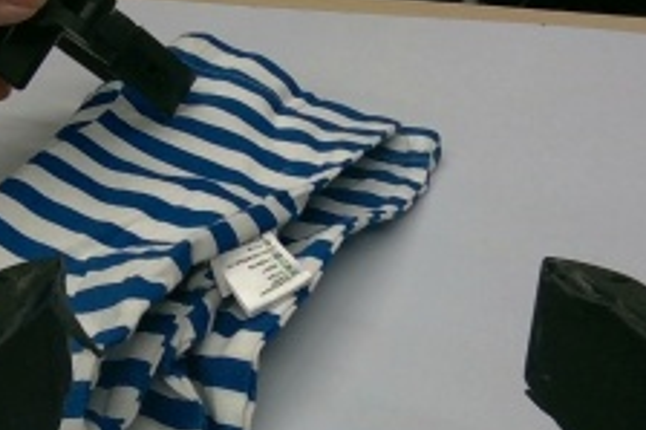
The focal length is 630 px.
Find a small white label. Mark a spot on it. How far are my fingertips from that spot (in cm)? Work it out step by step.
Where the fingertips would meet: pixel (293, 289), depth ~ 11.2 cm
Small white label: pixel (269, 269), depth ~ 20.0 cm
Ahead = object depth - fingertip depth = 20.0 - 11.2 = 8.8 cm
Right of the fingertips ~ -0.1 cm
Down from the fingertips ~ -0.1 cm
Straight-line distance = sqrt(ahead**2 + right**2 + down**2) = sqrt(8.8**2 + (-0.1)**2 + (-0.1)**2) = 8.8 cm
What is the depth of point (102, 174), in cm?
25.9
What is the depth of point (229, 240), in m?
0.198
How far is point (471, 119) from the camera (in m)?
0.313
